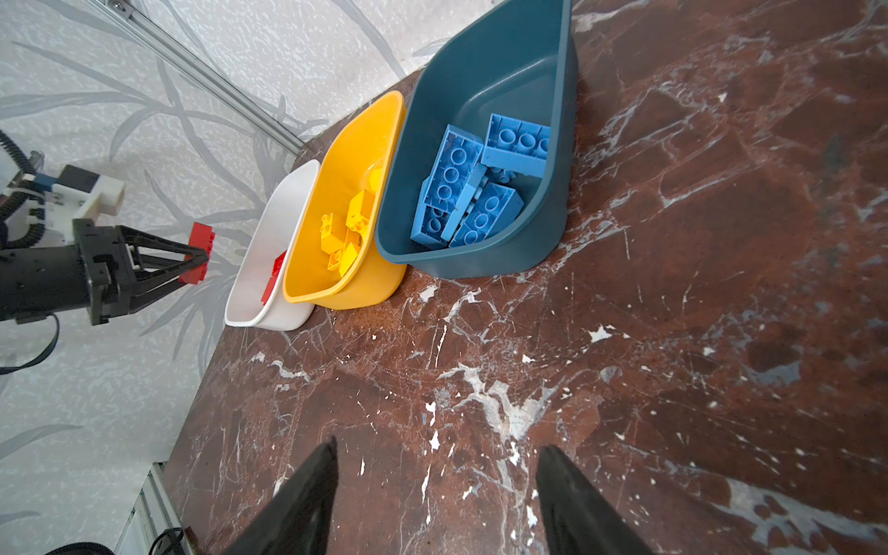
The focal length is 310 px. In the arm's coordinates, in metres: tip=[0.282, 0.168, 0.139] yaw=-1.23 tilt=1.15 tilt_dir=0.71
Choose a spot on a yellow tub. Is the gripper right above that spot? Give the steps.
Yellow tub: at (346, 158)
Spot straight below the gripper: (570, 469)
Error right in the image ≈ -0.211 m
Error up in the image ≈ 0.366 m
Image right, in the arm's axes = (cos(yaw), sin(yaw)) = (cos(-1.23), sin(-1.23)) = (0.334, -0.942)
Image up, in the arm's axes = (-sin(yaw), cos(yaw)) = (0.942, 0.334)
Move = error right × image right + error up × image up = -0.211 × (0.334, -0.942) + 0.366 × (0.942, 0.334) = (0.274, 0.321) m
Goal = tip + move = (0.282, 0.168) + (0.274, 0.321) = (0.556, 0.489) m
Length of the move = √(0.274² + 0.321²) = 0.422 m
Lined up (within 0.02 m)? 0.422 ≥ 0.02, so no
